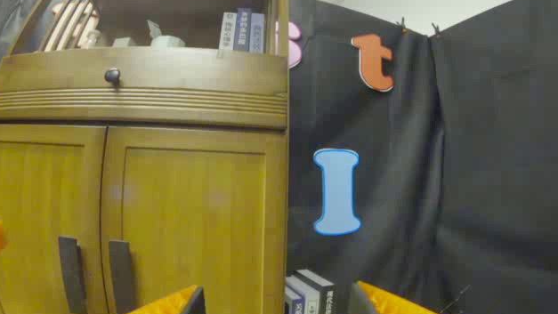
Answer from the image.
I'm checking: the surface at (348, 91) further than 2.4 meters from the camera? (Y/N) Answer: N.
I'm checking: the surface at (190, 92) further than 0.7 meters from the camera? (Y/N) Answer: N.
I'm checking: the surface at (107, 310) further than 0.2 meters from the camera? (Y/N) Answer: Y.
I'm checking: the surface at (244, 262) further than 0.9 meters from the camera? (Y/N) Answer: N.
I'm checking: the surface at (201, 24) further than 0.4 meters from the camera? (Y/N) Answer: Y.
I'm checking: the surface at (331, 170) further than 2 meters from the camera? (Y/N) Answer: N.
